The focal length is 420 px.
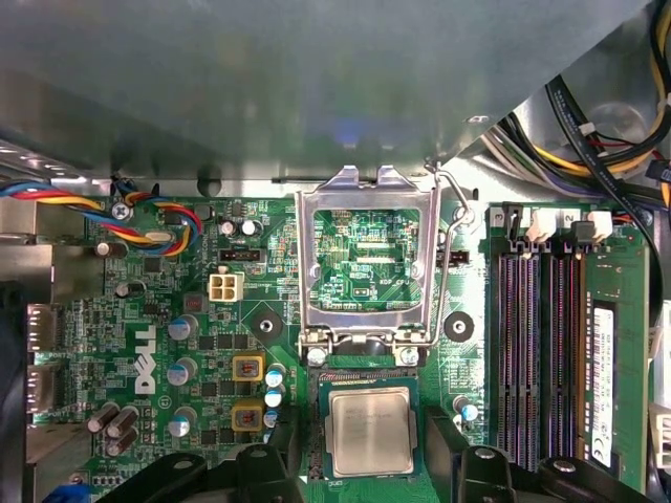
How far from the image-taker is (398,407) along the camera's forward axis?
6.08 inches

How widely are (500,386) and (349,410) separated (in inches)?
2.32

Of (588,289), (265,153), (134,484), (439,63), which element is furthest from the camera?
(588,289)

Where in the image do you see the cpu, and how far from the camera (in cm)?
(369, 432), 15.4 cm

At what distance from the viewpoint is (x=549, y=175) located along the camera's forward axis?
0.156m

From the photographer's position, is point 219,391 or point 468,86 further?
point 219,391

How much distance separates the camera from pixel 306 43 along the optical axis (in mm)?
63

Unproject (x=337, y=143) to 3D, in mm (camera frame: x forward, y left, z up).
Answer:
(116, 0, 32)

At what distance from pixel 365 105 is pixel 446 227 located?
0.086 meters

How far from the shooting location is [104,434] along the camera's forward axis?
6.19 inches

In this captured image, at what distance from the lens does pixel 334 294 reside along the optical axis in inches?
6.36

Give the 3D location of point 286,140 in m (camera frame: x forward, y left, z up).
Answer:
(0.114, 0.014, 0.032)

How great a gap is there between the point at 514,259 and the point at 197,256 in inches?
4.79

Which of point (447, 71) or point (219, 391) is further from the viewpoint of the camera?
point (219, 391)

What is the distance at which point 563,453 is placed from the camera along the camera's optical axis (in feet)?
0.516

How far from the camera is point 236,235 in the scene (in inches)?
6.10

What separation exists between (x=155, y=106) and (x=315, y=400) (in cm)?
11.6

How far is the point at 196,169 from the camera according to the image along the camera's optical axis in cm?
15.0
